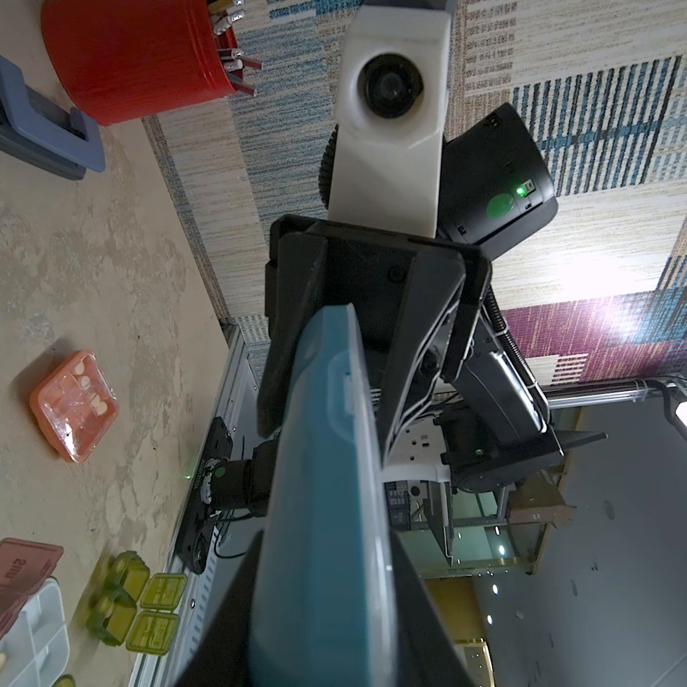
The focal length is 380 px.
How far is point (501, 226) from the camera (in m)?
0.23
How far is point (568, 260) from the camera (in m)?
0.66
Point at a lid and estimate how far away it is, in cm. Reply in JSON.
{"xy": [19, 564], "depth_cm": 22.3}
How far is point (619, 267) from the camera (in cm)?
66.8
